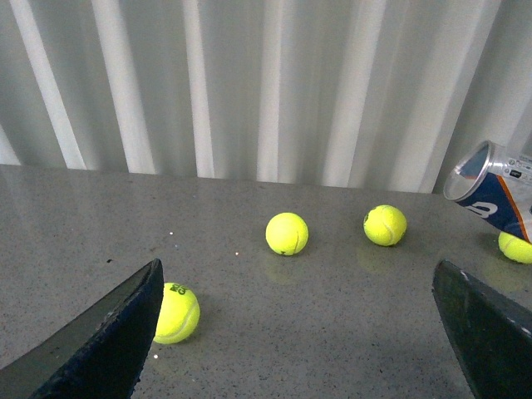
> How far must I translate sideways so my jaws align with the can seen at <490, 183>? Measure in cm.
right 21.8
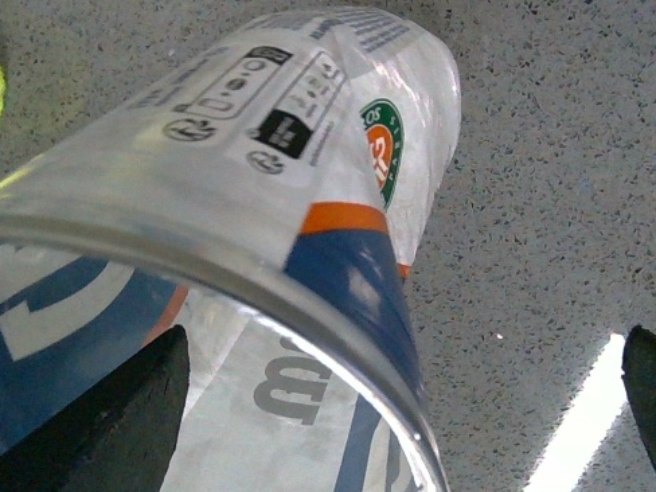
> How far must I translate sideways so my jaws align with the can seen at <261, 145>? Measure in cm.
left 2.3
